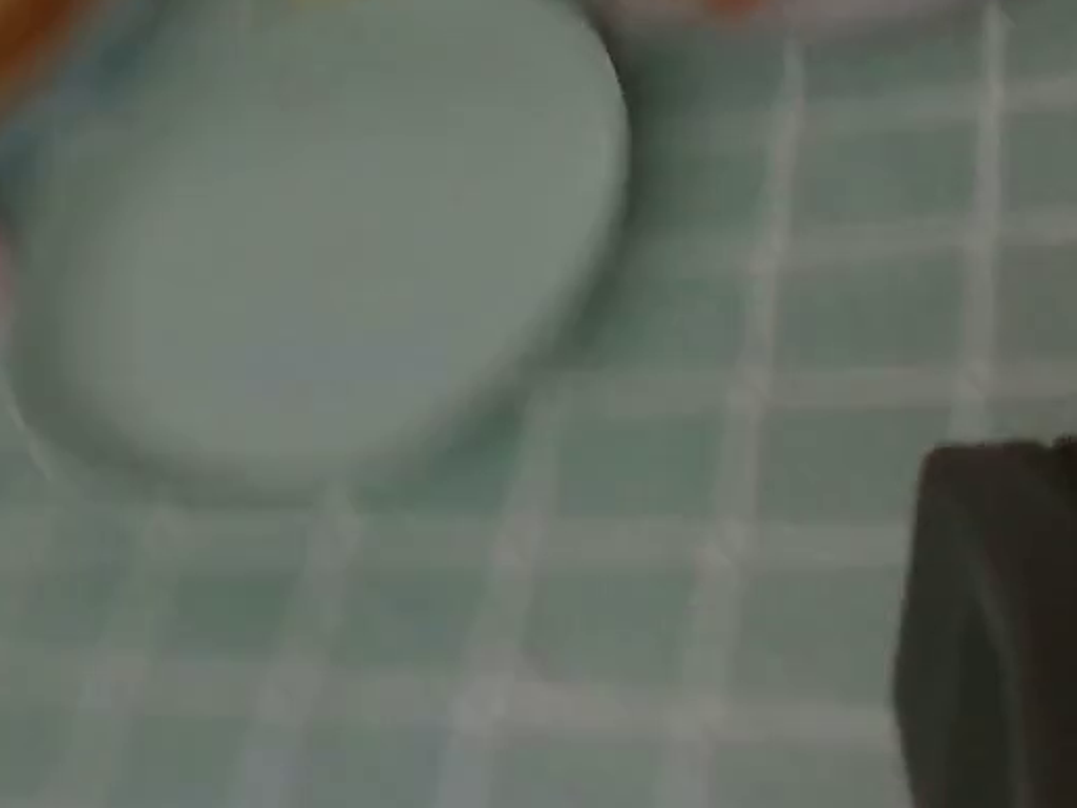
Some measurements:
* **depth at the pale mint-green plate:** 52.6 centimeters
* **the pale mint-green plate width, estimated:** 18.4 centimeters
